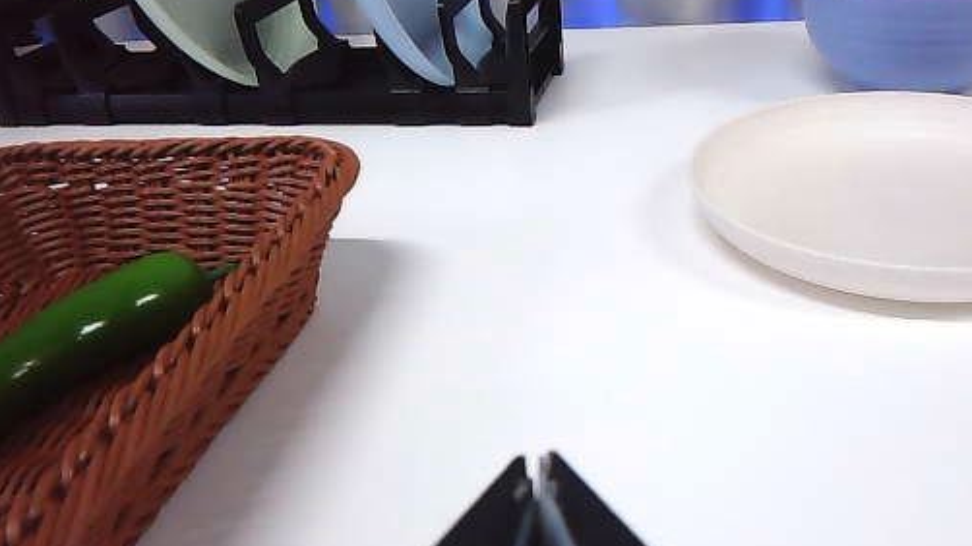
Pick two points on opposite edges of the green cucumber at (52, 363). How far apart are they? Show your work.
Actual size ~ 3.0 cm
Endpoints: (24, 321), (71, 390)
Apparent size = sqrt((71 - 24)**2 + (390 - 321)**2) = 83 px
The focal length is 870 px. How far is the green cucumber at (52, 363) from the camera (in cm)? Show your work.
Distance = focal length * actual size / apparent size = 870 * 3.0 / 83 = 31.4 cm
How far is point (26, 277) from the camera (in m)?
0.405
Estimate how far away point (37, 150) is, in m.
0.408
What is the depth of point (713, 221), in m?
0.402
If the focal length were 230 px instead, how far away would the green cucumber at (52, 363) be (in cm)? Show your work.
Distance = focal length * actual size / apparent size = 230 * 3.0 / 83 = 8.3 cm
